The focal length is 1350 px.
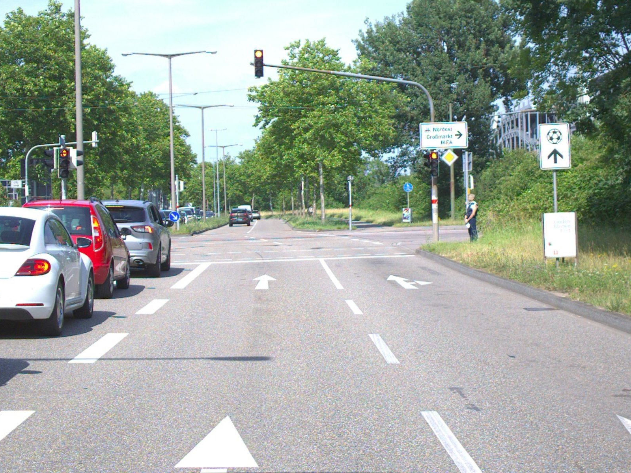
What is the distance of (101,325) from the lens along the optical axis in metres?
17.0

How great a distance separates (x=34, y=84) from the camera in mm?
75913

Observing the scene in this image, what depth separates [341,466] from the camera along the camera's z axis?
7938 mm

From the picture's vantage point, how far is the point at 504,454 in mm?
8429

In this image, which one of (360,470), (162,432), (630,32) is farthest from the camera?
(630,32)

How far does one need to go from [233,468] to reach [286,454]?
53cm

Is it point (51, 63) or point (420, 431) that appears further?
point (51, 63)

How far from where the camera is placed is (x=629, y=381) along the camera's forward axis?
38.7ft

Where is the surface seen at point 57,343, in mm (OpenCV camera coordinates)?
(-2843, 1169, 14837)

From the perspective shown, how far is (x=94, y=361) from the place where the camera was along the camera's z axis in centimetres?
1308

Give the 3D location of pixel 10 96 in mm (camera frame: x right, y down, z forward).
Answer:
(-18021, -8227, 79650)

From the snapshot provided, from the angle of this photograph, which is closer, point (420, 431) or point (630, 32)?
point (420, 431)

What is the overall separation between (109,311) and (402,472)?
11.7m

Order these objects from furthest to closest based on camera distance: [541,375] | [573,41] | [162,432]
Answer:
[573,41], [541,375], [162,432]

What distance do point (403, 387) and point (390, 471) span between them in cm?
357

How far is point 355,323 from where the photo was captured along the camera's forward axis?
17616 mm

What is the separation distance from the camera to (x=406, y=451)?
334 inches

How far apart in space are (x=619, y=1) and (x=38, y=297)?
52.2ft

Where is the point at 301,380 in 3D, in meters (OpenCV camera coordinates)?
(-0.12, 1.26, 11.88)

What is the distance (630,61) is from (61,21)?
53.2 m

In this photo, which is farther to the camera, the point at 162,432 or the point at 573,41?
the point at 573,41

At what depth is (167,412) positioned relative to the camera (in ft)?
32.9

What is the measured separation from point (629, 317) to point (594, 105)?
11.3 meters
